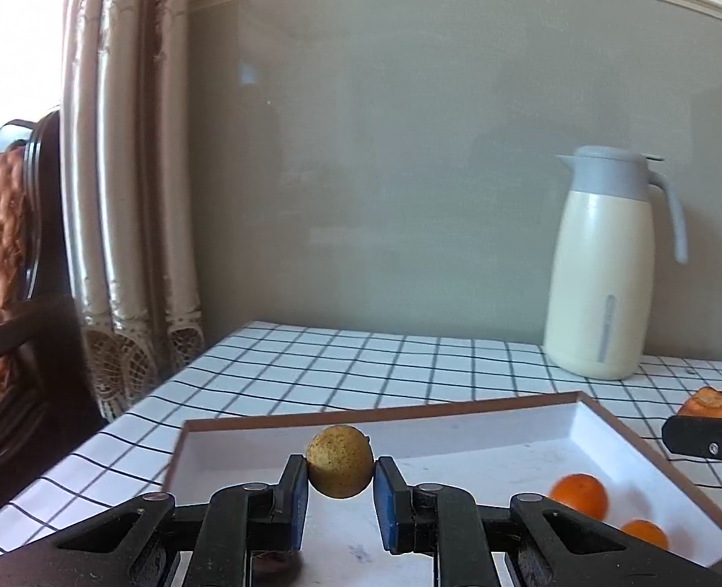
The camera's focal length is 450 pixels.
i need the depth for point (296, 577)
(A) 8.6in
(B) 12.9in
A
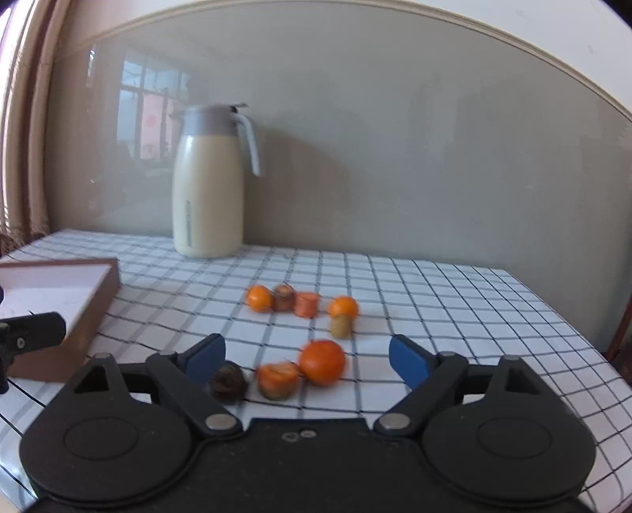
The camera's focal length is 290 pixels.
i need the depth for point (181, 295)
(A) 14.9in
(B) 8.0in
A
